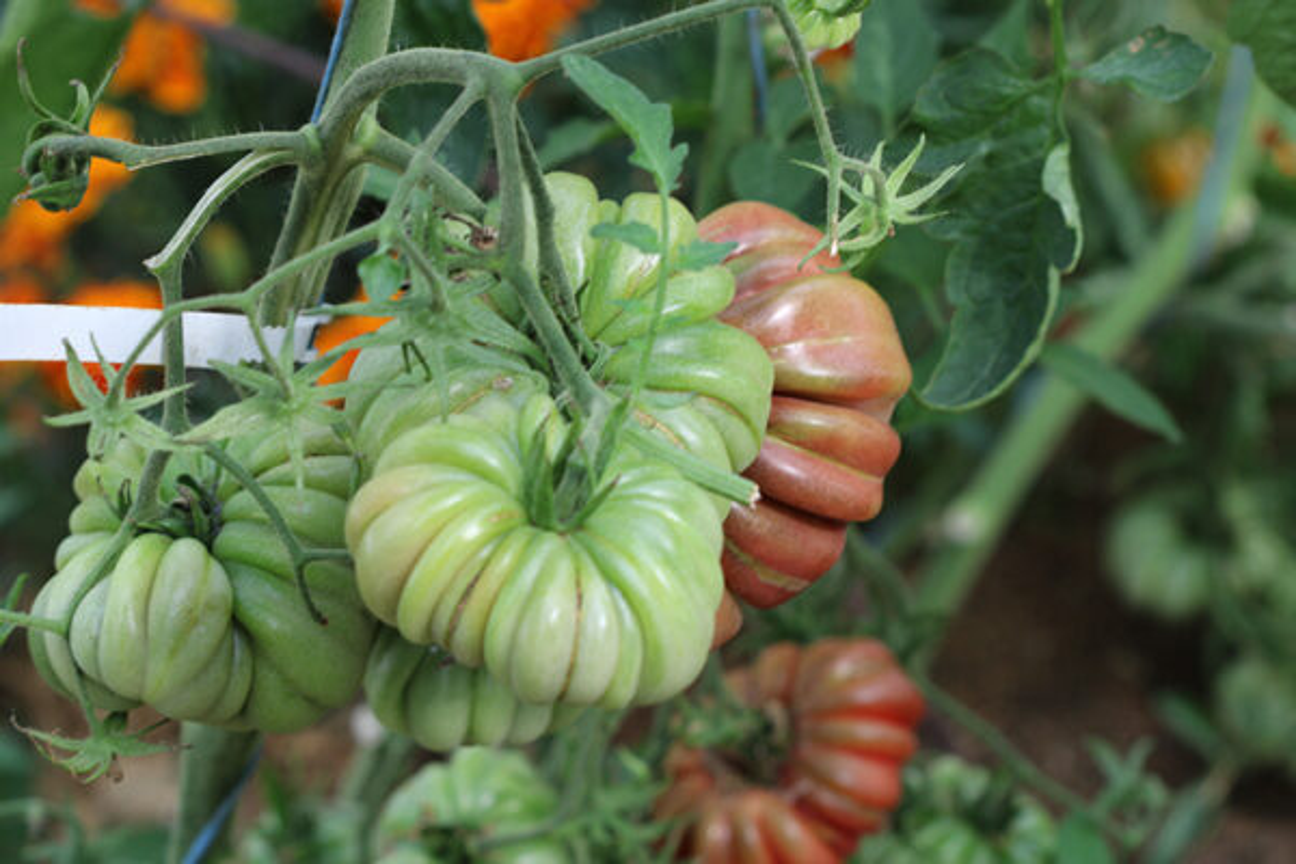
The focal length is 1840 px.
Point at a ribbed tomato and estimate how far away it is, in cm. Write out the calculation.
Location: (806, 400)
Opposite edges: (798, 219), (811, 582)
Span in the image = √((811 − 798)² + (582 − 219)²) = 363 px
Real span ≈ 8.9 cm
Depth = focal length × real span / span in the image = 1840 × 8.9 / 363 = 45.1 cm
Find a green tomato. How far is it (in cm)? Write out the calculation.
Location: (536, 573)
Opposite edges: (359, 491), (709, 629)
Span in the image = √((709 − 359)² + (629 − 491)²) = 376 px
Real span ≈ 7.8 cm
Depth = focal length × real span / span in the image = 1840 × 7.8 / 376 = 38.2 cm
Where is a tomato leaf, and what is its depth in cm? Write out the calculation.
Location: (996, 221)
Opposite edges: (992, 398), (1001, 57)
Span in the image = √((1001 − 992)² + (398 − 57)²) = 341 px
Real span ≈ 10.1 cm
Depth = focal length × real span / span in the image = 1840 × 10.1 / 341 = 54.5 cm
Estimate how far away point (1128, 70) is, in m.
0.514
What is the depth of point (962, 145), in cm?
54.3
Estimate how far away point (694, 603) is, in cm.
38.5
